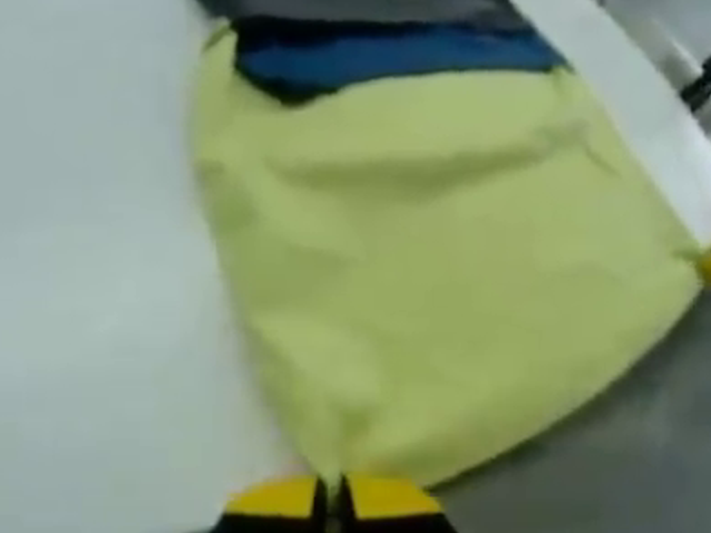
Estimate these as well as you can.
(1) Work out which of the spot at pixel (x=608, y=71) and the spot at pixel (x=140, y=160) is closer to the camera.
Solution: the spot at pixel (x=140, y=160)
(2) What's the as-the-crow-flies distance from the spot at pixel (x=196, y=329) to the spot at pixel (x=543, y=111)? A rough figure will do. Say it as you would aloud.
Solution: eleven inches
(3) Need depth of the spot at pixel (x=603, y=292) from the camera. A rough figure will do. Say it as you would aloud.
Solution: eight inches
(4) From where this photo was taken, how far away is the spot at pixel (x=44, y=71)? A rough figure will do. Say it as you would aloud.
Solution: six inches
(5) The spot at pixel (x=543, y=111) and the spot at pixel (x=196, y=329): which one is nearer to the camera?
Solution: the spot at pixel (x=196, y=329)
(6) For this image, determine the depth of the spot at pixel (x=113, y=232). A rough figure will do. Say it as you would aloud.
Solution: five inches
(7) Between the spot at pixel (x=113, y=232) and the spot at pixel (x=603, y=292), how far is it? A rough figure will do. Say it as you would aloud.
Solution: ten inches
